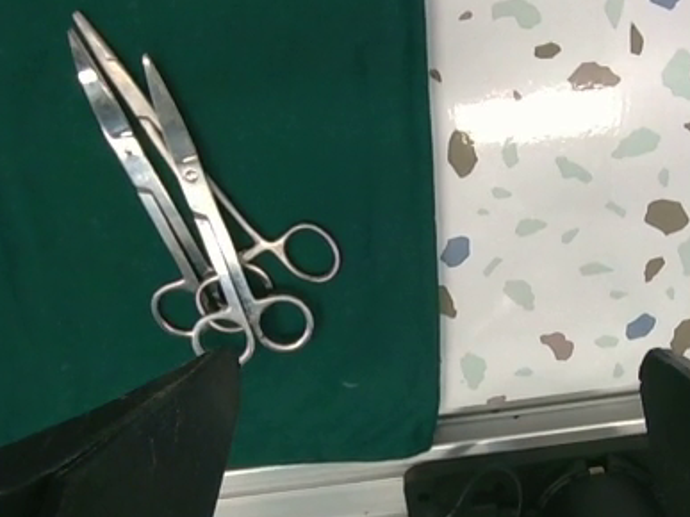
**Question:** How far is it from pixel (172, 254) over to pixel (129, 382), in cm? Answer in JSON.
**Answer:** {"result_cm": 7.2}

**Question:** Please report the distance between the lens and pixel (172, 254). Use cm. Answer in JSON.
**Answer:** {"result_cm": 31.6}

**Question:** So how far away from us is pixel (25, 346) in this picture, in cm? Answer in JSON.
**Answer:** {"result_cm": 33.9}

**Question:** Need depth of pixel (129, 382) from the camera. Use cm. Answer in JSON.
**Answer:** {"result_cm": 34.5}

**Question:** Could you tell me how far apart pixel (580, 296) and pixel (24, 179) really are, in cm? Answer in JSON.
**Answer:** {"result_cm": 24.6}

